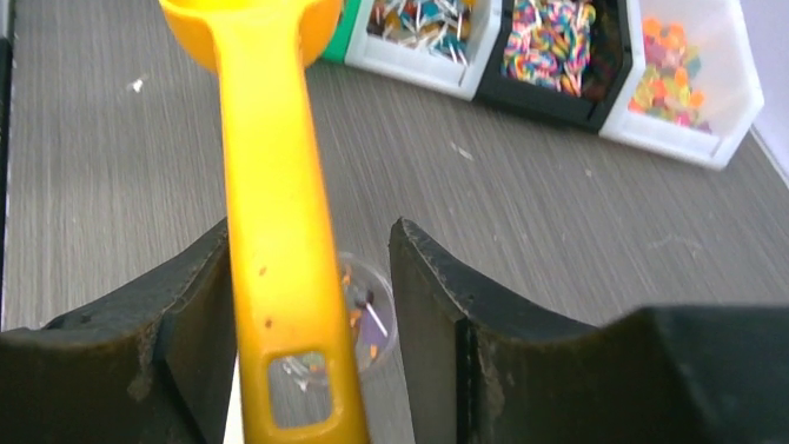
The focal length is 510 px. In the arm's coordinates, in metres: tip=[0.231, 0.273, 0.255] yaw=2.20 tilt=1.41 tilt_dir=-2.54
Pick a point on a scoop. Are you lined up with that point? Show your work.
Scoop: at (252, 21)
Spot straight below the gripper: (259, 367)
Offset right in the image ≈ -0.024 m
Offset up in the image ≈ 0.045 m
Image right, in the arm's axes = (cos(yaw), sin(yaw)) = (cos(2.20), sin(2.20)) = (-0.589, 0.808)
Image up, in the arm's axes = (-sin(yaw), cos(yaw)) = (-0.808, -0.589)
Move = offset right × image right + offset up × image up = -0.024 × (-0.589, 0.808) + 0.045 × (-0.808, -0.589) = (-0.022, -0.046) m
New position = tip + move = (0.231, 0.273) + (-0.022, -0.046) = (0.209, 0.227) m
Distance to move = √((-0.022)² + (-0.046)²) = 0.051 m
Lined up (within 0.02 m)? 0.051 ≥ 0.02, so no
